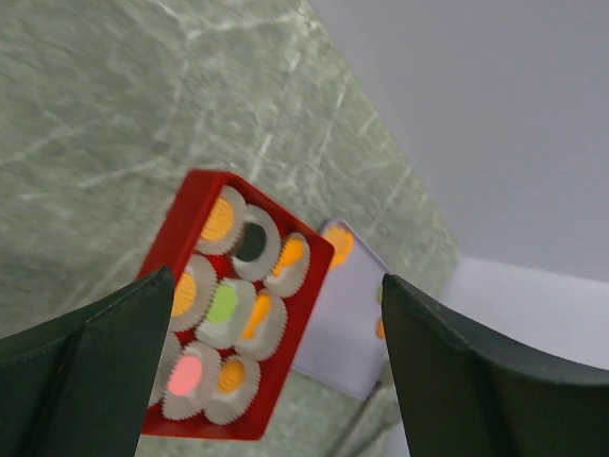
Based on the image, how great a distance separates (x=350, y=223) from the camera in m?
0.649

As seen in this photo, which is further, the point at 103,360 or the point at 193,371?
the point at 193,371

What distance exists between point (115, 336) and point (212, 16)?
1.313 feet

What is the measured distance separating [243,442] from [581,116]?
1.920 feet

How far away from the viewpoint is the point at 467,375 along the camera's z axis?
77mm

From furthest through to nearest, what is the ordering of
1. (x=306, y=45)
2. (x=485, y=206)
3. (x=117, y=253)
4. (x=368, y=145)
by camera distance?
1. (x=485, y=206)
2. (x=368, y=145)
3. (x=306, y=45)
4. (x=117, y=253)

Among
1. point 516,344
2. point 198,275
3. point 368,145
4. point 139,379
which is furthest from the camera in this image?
point 368,145

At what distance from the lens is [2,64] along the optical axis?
29.4 centimetres

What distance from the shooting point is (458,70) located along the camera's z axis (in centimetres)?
51.7

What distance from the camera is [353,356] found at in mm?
709

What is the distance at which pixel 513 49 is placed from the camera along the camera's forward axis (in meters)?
0.456

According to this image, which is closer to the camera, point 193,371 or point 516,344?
point 516,344

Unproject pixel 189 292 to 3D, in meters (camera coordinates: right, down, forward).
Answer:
(-0.119, 0.067, 0.428)

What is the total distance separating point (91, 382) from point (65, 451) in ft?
0.046

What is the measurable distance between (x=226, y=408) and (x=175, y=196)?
260 mm

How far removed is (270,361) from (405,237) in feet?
1.295

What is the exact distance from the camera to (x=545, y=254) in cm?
85.6

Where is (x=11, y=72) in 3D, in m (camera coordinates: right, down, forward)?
(-0.217, -0.115, 0.299)

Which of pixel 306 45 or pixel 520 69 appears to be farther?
pixel 306 45

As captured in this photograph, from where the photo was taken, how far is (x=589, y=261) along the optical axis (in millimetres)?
801

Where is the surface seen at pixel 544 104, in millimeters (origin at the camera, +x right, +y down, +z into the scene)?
(290, -150, 508)

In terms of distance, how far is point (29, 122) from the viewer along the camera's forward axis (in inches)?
12.27

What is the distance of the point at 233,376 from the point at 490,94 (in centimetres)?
47.3
